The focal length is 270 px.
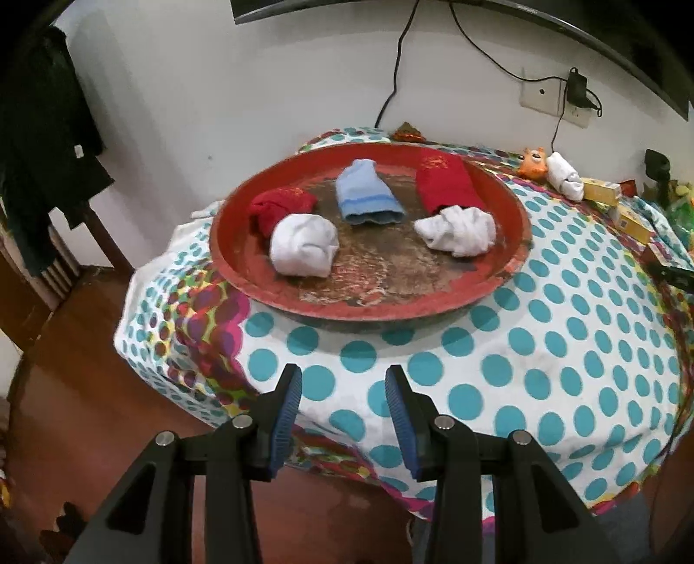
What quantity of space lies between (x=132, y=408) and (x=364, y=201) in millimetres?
1146

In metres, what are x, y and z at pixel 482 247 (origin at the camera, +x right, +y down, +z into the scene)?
(0.120, -0.045, 0.203)

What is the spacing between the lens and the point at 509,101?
322 mm

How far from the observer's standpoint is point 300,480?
23.95 inches

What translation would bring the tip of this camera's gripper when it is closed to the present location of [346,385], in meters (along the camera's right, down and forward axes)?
(0.003, 0.019, 0.030)

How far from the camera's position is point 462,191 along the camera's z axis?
241 mm

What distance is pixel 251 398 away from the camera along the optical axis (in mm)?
264

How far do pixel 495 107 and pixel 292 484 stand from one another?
1.009 meters

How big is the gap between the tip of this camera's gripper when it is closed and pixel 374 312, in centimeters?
3.6

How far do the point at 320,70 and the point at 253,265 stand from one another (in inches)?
17.14

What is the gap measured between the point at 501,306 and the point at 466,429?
14.9 centimetres

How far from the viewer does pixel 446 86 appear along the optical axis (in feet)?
1.132

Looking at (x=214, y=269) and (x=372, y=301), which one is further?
(x=214, y=269)

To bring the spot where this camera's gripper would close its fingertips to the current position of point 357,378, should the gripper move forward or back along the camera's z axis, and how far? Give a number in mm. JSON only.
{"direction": "forward", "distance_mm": 32}

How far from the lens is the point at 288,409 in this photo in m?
0.091

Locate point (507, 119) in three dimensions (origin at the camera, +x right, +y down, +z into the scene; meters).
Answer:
(0.318, -0.345, 0.352)

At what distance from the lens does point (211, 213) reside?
2.010 feet

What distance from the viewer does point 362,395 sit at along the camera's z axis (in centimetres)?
15.5

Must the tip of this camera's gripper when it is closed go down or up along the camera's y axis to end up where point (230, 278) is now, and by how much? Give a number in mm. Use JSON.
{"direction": "up", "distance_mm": 50}

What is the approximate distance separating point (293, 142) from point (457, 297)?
0.538 m

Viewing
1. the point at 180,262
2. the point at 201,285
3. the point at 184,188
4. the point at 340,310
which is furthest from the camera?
the point at 184,188

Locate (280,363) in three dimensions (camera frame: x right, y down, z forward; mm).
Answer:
(-42, 44, 176)

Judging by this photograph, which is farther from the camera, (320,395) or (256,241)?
(256,241)

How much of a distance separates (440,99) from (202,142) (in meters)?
0.580

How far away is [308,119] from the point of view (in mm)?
467

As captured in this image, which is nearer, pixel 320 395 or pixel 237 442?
pixel 237 442

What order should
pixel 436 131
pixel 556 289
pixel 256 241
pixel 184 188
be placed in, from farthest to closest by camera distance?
pixel 184 188 > pixel 436 131 > pixel 256 241 > pixel 556 289
